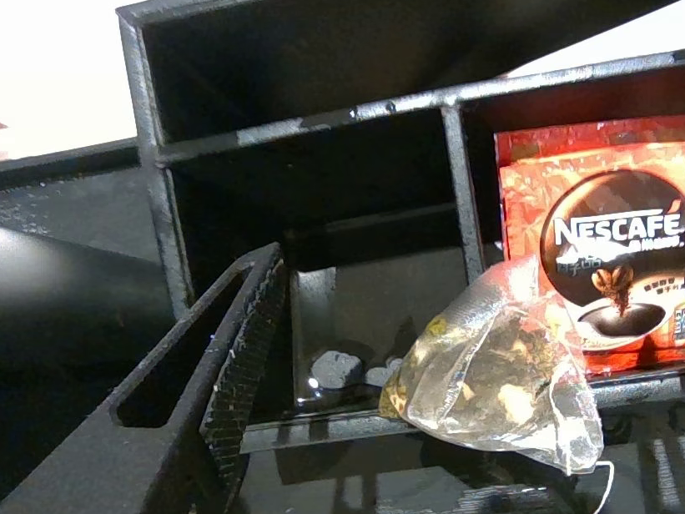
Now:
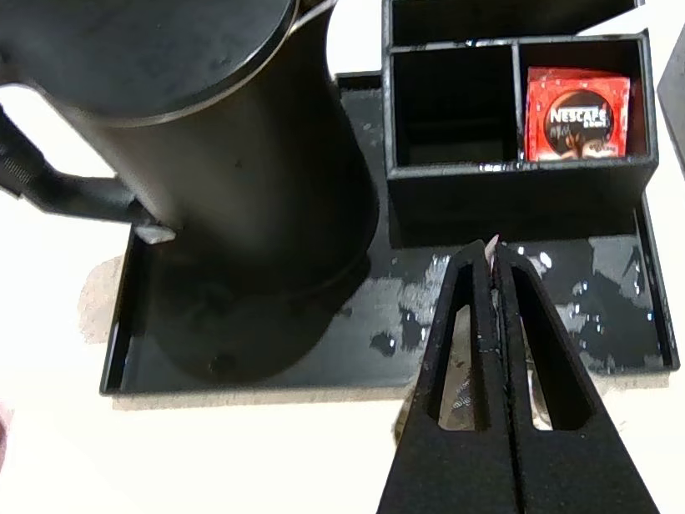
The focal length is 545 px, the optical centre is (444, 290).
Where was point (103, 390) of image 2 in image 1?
out of view
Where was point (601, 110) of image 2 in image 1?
[668, 213]
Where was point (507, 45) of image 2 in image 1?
[431, 109]
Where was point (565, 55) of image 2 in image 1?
[576, 103]
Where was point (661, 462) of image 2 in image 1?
out of view
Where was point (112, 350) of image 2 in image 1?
out of view
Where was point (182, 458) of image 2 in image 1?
out of view
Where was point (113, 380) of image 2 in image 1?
out of view
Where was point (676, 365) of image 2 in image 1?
out of view
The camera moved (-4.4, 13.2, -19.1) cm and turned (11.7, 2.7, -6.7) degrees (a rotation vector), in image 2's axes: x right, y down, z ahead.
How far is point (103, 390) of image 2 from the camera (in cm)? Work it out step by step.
Same point in image 1: out of view, so can't triangulate
Depth by eye ≈ 33.2 cm
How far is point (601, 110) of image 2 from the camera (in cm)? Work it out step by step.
Same point in image 1: (668, 213)
Lens distortion: small
Corrected for the turn = (668, 213) rotated by (-11.7, -2.7, 6.7) degrees = (639, 350)
Disparity in y = 350 - 110 = 240 px
Pixels from centre = 350 - 290 = 60 px
Depth = (focal length × move down - pixels from centre × move ahead) / disparity = (545 × 13.2 - 60 × (-19.1)) / 240 = (7194 - (-1146)) / 240 = 8340 / 240 = 34.8 cm
